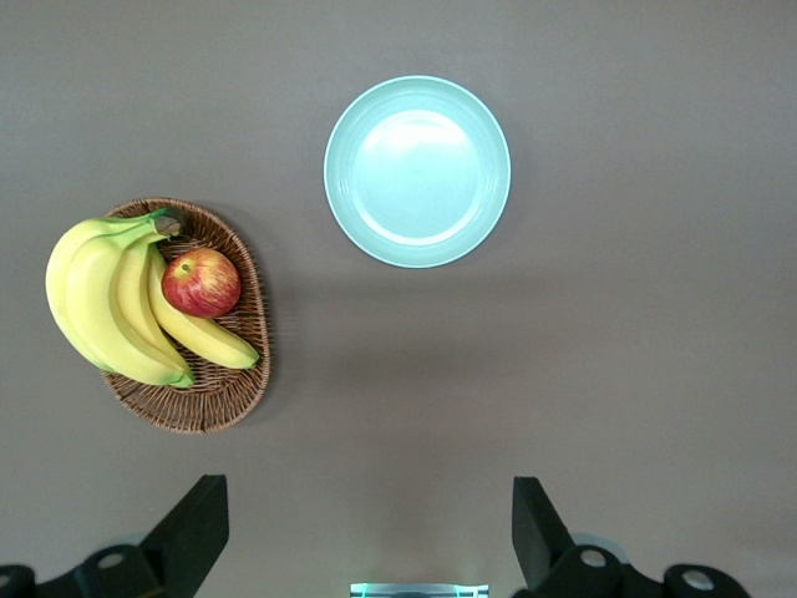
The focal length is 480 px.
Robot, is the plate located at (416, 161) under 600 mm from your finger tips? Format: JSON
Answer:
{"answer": true}
